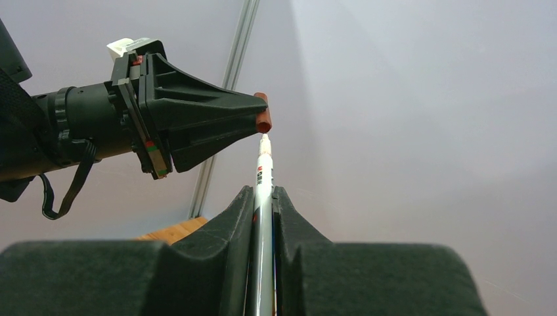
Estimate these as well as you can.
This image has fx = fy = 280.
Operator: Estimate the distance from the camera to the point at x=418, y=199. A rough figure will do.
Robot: Approx. 0.65 meters
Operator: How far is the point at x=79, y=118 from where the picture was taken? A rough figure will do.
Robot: Approx. 0.20 meters
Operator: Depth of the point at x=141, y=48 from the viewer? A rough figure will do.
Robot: Approx. 0.26 meters
